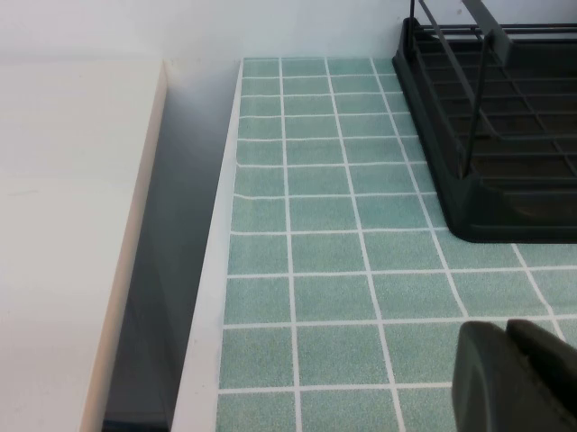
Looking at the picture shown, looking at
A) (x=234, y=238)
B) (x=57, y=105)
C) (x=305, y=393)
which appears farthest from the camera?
(x=57, y=105)

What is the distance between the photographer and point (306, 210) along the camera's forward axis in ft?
1.283

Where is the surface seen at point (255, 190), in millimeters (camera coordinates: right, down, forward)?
(-26, -23, 411)

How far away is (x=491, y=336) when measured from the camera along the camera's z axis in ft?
0.340

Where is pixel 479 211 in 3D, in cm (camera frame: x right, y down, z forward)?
(12.1, -0.7, 35.3)

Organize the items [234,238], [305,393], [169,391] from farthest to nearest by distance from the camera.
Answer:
[169,391] > [234,238] > [305,393]

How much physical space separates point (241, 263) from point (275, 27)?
0.332 m

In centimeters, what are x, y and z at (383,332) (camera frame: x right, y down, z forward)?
(5.2, 6.2, 30.5)

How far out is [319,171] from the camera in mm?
430

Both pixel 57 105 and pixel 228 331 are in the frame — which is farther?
pixel 57 105

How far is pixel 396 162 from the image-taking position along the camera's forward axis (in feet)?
1.444

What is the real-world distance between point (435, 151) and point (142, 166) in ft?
0.773

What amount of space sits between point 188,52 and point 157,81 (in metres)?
0.059

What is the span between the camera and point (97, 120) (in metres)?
0.501

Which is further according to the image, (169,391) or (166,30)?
(169,391)

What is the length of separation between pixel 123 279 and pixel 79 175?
0.117 meters

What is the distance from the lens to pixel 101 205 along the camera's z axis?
1.317 ft

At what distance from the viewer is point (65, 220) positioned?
38.8cm

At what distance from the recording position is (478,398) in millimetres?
99

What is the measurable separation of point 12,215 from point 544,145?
1.307ft

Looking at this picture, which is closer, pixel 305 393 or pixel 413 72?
pixel 305 393

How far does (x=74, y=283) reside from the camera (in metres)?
0.339

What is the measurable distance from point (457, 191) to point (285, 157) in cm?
14.3
